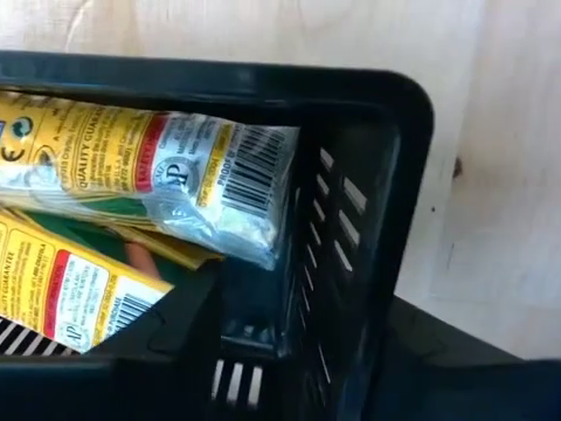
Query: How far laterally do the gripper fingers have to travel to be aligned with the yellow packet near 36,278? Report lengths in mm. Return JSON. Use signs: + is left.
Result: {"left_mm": 65}
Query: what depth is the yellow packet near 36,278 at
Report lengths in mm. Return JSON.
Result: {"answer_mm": 105}
